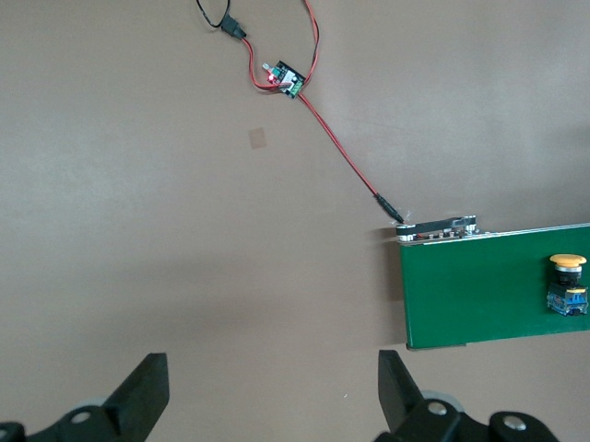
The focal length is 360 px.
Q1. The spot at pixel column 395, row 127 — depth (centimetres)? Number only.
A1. 54.1

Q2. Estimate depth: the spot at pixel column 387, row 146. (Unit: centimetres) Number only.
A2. 54.4

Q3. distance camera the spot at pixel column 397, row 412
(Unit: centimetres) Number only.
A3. 12.0

